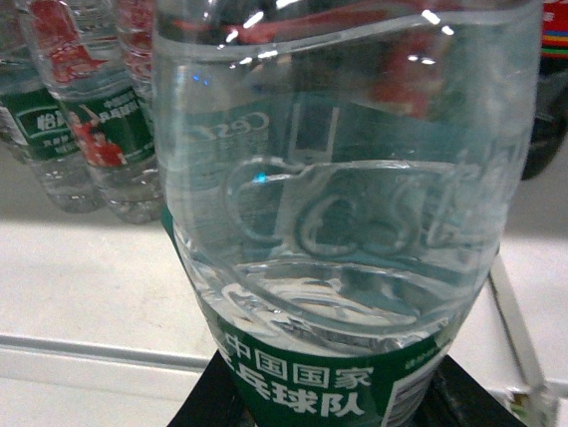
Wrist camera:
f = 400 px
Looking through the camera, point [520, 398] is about 217 mm away.
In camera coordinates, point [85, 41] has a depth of 245 mm.
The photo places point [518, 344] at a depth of 229 mm.
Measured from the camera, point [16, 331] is 267 mm away.
